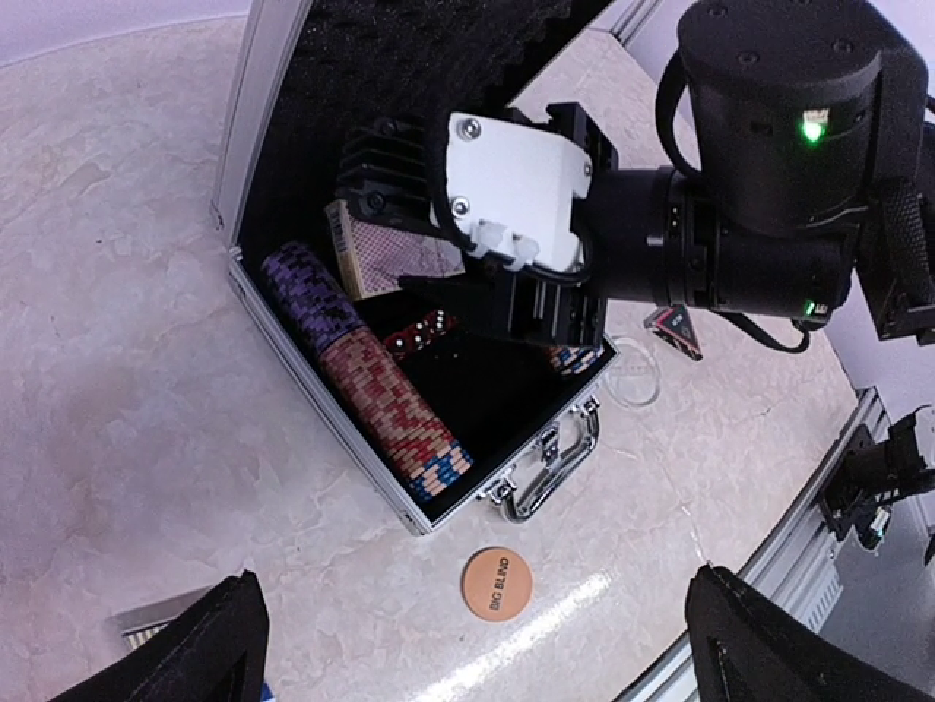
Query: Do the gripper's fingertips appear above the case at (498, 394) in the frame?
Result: no
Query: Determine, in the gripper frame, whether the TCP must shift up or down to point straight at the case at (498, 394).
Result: down
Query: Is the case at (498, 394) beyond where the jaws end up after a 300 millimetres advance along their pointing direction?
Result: no
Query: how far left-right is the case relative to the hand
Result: right by 20 millimetres
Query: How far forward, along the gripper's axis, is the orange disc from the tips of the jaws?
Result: around 152 millimetres
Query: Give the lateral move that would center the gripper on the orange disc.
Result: right by 18 millimetres
